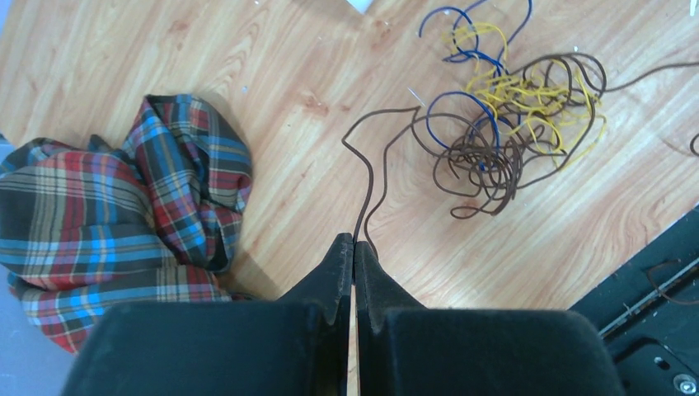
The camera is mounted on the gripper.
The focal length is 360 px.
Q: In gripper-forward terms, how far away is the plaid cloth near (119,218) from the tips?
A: Around 10cm to go.
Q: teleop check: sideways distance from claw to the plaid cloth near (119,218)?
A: About 21cm left.
